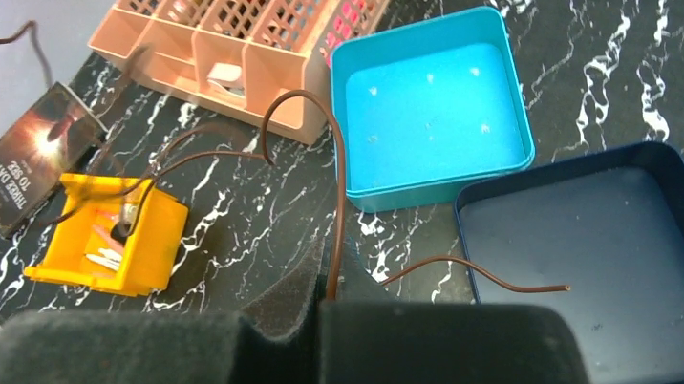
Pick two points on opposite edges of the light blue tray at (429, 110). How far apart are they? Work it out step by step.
Real size ≈ 19.4 cm
Edges: (405, 26), (448, 200)
Size in pixels = sqrt((448 - 405)^2 + (200 - 26)^2) = 179 px
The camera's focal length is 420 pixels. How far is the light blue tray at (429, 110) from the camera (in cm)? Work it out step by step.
Distance = focal length * real size / size in pixels = 420 * 19.4 / 179 = 45.5 cm
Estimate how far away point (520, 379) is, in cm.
3.0
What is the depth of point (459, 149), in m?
0.44
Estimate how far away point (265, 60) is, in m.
0.47
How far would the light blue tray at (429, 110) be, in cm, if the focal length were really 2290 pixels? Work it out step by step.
Distance = focal length * real size / size in pixels = 2290 * 19.4 / 179 = 248.2 cm
